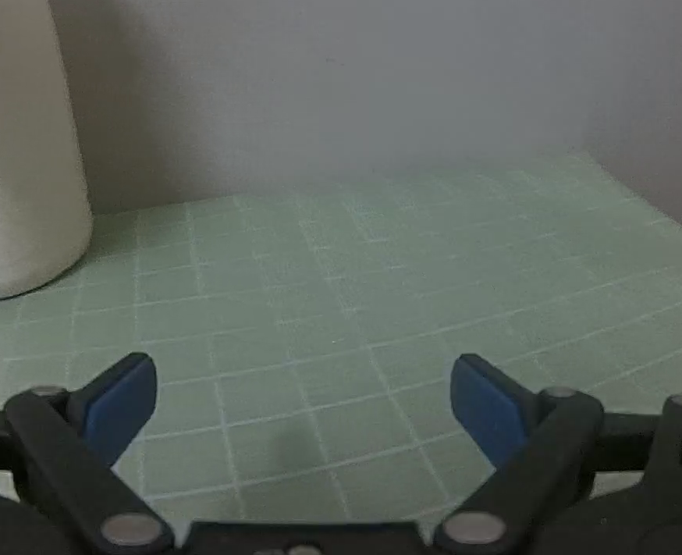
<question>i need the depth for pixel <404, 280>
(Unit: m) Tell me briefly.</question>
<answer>Pixel <404, 280> appears at a camera distance of 0.335m.</answer>
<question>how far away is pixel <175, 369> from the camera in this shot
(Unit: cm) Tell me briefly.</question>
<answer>From the viewpoint of this photo, pixel <175, 369> is 26.8cm away.</answer>
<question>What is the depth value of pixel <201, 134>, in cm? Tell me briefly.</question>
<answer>The camera is separated from pixel <201, 134> by 42.8cm.</answer>
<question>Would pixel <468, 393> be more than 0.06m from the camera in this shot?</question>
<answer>yes</answer>
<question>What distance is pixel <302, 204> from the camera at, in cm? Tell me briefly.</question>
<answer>The distance between the lens and pixel <302, 204> is 42.4cm.</answer>
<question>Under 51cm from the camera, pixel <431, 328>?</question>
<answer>yes</answer>
